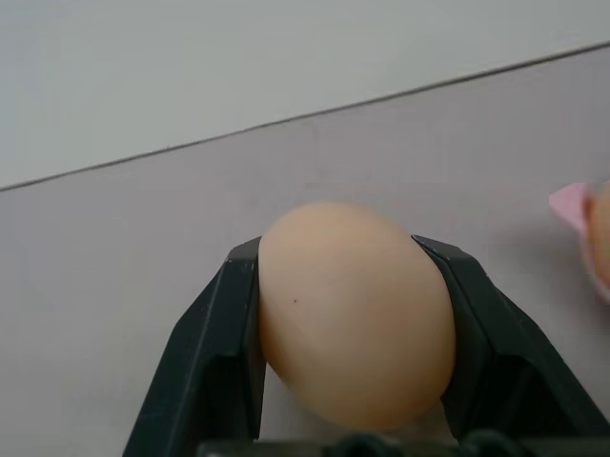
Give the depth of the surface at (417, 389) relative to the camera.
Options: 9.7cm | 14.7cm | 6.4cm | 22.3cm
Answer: 6.4cm
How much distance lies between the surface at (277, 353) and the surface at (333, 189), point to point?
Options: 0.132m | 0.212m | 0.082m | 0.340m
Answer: 0.082m
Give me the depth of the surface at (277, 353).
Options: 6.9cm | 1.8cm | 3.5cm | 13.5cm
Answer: 6.9cm
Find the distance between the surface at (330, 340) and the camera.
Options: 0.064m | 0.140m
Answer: 0.064m
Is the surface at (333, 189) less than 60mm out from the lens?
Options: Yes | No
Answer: No
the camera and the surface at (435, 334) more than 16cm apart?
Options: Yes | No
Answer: No
